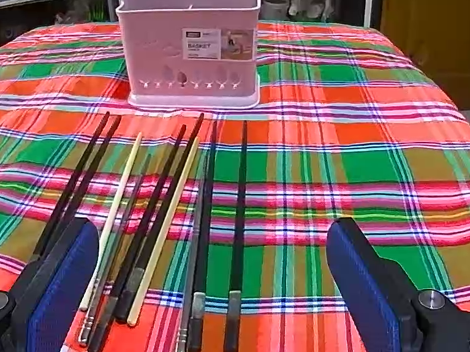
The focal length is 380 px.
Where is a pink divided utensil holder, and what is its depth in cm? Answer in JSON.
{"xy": [189, 18], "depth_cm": 36.2}
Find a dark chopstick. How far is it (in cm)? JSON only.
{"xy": [230, 347], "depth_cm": 17.6}
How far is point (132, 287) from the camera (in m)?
0.21
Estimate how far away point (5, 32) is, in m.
1.55
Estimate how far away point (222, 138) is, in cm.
35.5
